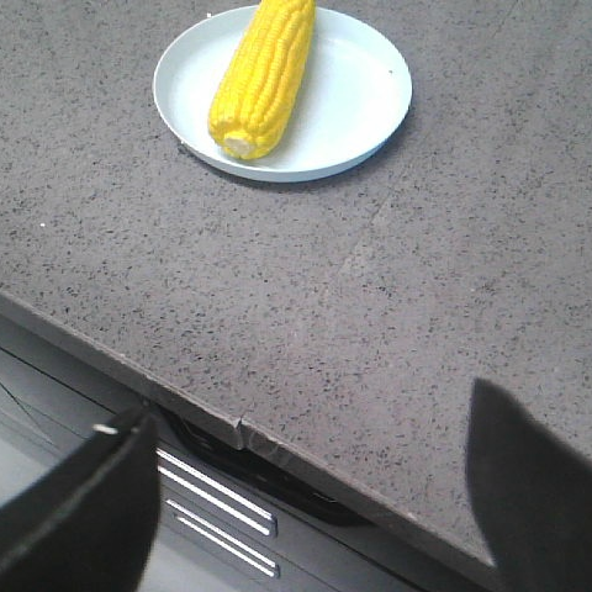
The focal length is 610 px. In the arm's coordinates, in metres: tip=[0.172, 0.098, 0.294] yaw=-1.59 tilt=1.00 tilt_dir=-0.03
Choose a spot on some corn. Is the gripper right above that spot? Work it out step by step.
Corn: at (262, 73)
Going straight down, the gripper lands: below the image
Gap right in the image ≈ -0.029 m
Gap up in the image ≈ 0.302 m
Image right, in the arm's axes = (cos(yaw), sin(yaw)) = (cos(-1.59), sin(-1.59)) = (-0.019, -1.000)
Image up, in the arm's axes = (-sin(yaw), cos(yaw)) = (1.000, -0.019)
Move = gap right × image right + gap up × image up = -0.029 × (-0.019, -1.000) + 0.302 × (1.000, -0.019) = (0.303, 0.023) m
New position = tip + move = (0.172, 0.098) + (0.303, 0.023) = (0.475, 0.121) m
Length of the move = √(0.303² + 0.023²) = 0.304 m
Lined up (within 0.02 m)? 0.304 ≥ 0.02, so no
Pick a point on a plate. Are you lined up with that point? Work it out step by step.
Plate: at (352, 106)
Going straight down, the gripper lands: below the image
Gap right in the image ≈ 0.035 m
Gap up in the image ≈ 0.330 m
Image right, in the arm's axes = (cos(yaw), sin(yaw)) = (cos(-1.59), sin(-1.59)) = (-0.019, -1.000)
Image up, in the arm's axes = (-sin(yaw), cos(yaw)) = (1.000, -0.019)
Move = gap right × image right + gap up × image up = 0.035 × (-0.019, -1.000) + 0.330 × (1.000, -0.019) = (0.329, -0.041) m
New position = tip + move = (0.172, 0.098) + (0.329, -0.041) = (0.501, 0.057) m
Length of the move = √(0.329² + (-0.041)²) = 0.332 m
Lined up (within 0.02 m)? 0.332 ≥ 0.02, so no
